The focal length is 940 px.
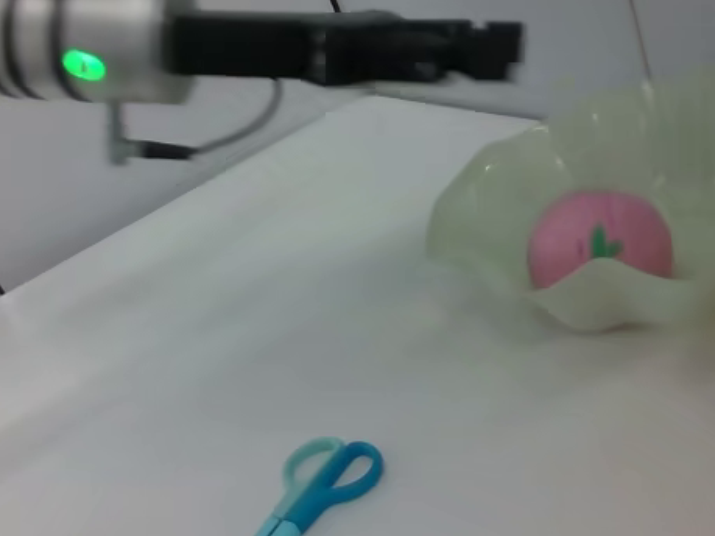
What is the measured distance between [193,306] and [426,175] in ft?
0.665

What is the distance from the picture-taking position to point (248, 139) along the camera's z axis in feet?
3.025

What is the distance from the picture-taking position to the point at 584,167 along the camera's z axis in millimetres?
570

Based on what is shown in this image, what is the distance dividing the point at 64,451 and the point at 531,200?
31.2 cm

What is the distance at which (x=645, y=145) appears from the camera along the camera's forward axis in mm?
561

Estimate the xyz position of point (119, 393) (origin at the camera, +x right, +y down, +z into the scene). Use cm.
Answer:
(-14.9, 7.8, 58.7)

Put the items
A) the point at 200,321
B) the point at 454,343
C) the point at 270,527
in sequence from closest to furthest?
the point at 270,527 → the point at 454,343 → the point at 200,321

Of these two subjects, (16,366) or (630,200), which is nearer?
(630,200)

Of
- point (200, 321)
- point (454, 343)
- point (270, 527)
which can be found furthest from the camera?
point (200, 321)

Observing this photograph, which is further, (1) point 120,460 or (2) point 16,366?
(2) point 16,366

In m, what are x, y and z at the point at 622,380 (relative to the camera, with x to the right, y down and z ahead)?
(0.119, 0.051, 0.431)

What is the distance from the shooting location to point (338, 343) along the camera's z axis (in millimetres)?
546

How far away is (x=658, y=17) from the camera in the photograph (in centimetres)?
57.6

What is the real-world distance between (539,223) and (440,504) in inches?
6.08

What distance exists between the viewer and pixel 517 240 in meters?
0.546

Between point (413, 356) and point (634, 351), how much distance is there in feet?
0.383

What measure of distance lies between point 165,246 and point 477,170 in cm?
32.0

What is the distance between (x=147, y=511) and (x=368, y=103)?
0.549 m

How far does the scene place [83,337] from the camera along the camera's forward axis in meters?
0.683

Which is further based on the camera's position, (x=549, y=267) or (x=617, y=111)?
(x=617, y=111)

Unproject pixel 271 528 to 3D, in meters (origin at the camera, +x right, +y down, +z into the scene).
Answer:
(-0.037, 0.114, 0.413)

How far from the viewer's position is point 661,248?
46.1 centimetres

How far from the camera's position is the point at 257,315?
613mm
